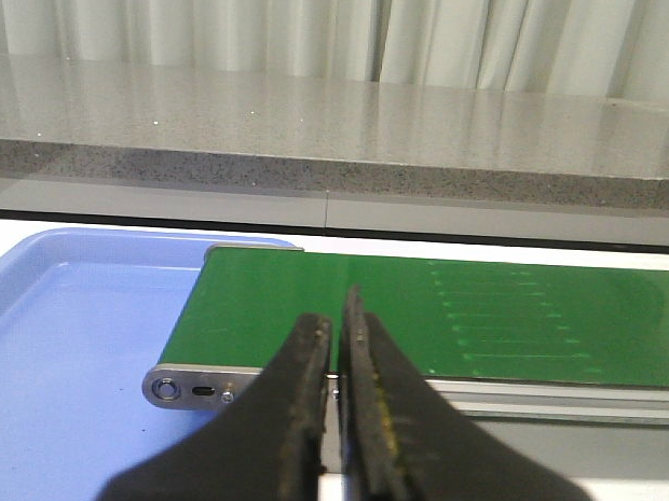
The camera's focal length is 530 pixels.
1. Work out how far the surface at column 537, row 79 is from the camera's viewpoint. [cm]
113.1 centimetres.
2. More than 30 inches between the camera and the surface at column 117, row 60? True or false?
true
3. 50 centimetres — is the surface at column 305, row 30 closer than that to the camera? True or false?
false
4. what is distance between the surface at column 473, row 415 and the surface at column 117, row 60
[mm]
Straight line: 1048 millimetres.
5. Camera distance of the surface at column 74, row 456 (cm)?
It's about 32.9 centimetres away.
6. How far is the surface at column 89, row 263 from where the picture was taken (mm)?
Looks like 529 millimetres.
